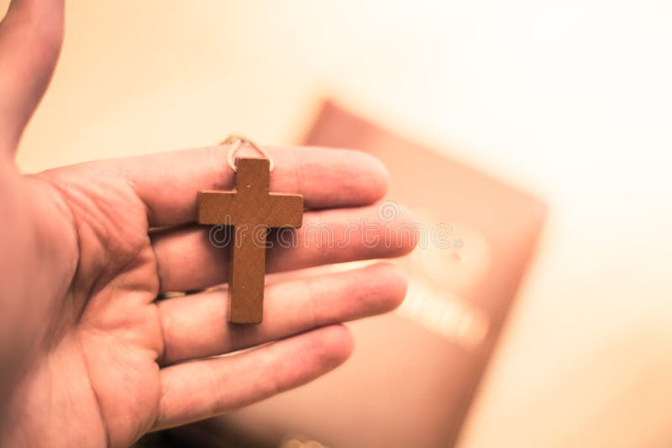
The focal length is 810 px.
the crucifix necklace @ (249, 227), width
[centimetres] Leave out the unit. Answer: 2.7
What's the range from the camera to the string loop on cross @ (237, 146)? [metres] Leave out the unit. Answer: 0.223
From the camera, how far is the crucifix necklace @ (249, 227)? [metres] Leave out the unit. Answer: 0.219
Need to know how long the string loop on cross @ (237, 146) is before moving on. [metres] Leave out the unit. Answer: 0.015
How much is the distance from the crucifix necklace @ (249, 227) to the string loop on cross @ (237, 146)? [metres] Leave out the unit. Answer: 0.023
